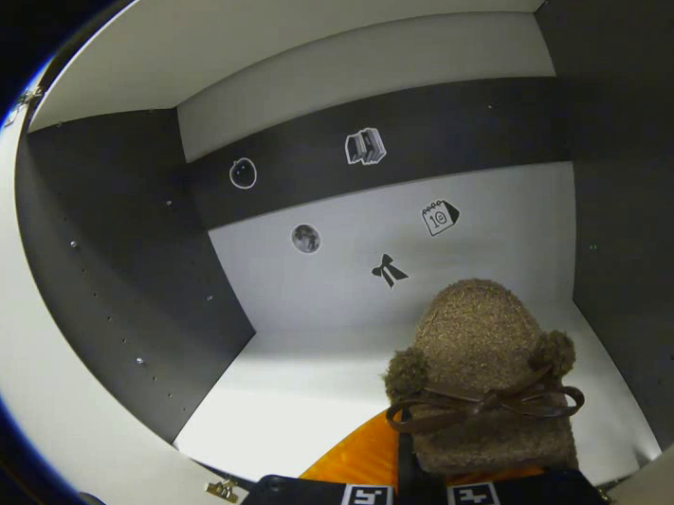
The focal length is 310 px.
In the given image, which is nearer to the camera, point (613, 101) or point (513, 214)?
point (613, 101)

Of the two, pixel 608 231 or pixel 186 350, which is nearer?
pixel 608 231

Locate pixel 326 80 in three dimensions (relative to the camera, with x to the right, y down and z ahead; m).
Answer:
(-0.027, -0.231, 0.310)

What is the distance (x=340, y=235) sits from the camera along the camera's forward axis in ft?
1.246

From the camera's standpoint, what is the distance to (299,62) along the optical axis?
310 millimetres

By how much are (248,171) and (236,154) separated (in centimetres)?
3.3

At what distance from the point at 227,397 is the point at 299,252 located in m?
0.244

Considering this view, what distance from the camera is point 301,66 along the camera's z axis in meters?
0.312

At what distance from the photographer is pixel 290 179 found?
0.371 m

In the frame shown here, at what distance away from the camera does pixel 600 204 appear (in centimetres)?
20.6

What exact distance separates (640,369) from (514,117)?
1.045 ft

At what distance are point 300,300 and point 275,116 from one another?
29.0 centimetres

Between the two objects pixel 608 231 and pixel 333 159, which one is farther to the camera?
pixel 333 159

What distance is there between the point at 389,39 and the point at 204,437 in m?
0.565

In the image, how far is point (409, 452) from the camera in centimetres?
8.4

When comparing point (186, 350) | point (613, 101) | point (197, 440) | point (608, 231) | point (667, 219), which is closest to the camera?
point (667, 219)

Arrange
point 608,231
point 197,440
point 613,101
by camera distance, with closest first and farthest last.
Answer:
point 613,101 < point 608,231 < point 197,440

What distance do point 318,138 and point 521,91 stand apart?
0.794 feet

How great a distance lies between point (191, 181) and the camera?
0.415 metres

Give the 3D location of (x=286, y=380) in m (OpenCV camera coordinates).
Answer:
(-0.073, 0.181, 0.355)

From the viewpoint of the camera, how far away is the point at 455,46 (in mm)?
249

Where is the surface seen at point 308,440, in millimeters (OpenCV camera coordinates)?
(-42, 208, 251)

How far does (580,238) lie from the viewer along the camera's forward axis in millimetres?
268
